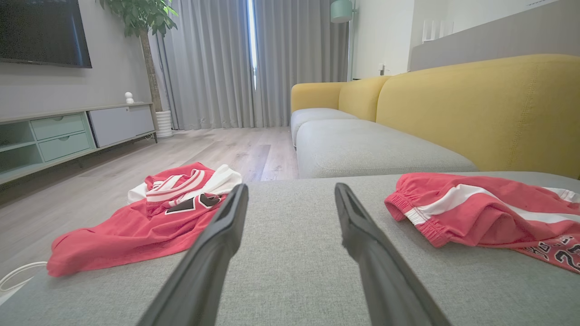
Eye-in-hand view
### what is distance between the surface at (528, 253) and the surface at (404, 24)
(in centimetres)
213.7 centimetres

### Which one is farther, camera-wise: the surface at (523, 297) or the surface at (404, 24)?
The surface at (404, 24), it's more distant.

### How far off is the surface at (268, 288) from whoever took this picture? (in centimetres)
The surface at (268, 288) sits about 23.0 centimetres away.

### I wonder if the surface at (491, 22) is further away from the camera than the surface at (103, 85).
no

